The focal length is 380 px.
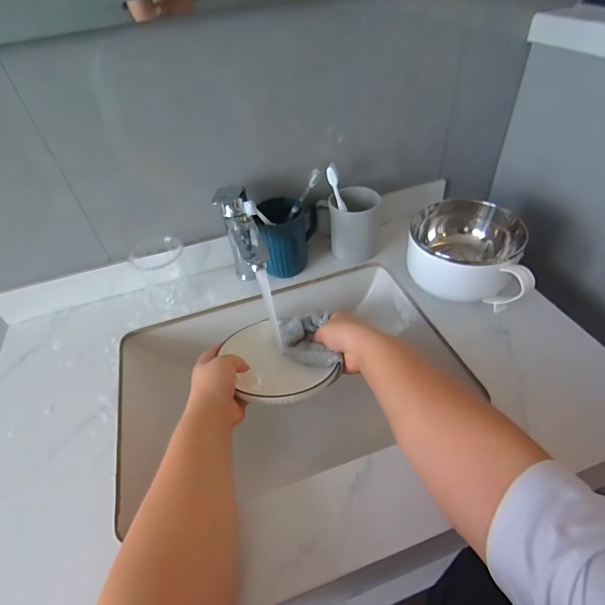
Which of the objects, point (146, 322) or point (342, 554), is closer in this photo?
point (342, 554)

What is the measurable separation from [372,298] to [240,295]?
23.2 cm

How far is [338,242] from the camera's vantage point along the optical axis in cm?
63.9

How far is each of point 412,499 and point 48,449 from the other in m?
0.422

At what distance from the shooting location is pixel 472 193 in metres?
0.753

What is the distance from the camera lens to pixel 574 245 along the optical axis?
0.640m

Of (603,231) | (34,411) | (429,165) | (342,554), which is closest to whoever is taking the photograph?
(342,554)

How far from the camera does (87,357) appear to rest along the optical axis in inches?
21.67

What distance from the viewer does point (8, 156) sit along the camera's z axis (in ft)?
1.590

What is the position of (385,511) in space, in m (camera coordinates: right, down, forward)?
(0.082, 0.206, 0.372)

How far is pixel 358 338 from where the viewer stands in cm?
48.9

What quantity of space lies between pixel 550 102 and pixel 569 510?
60.5cm

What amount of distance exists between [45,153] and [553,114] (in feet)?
2.460

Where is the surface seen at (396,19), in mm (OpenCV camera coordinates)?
(129, -389, 520)

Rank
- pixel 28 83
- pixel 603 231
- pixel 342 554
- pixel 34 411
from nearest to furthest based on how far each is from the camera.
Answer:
pixel 342 554
pixel 28 83
pixel 34 411
pixel 603 231

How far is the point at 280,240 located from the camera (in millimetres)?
583

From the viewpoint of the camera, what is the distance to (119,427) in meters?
0.470

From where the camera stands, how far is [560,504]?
27.8cm

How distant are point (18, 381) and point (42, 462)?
5.69 inches

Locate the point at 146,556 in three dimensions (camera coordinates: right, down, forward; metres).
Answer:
(-0.123, 0.201, 0.299)

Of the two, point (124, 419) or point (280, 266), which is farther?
point (280, 266)

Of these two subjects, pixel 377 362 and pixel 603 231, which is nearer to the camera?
pixel 377 362

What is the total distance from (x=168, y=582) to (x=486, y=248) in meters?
0.562
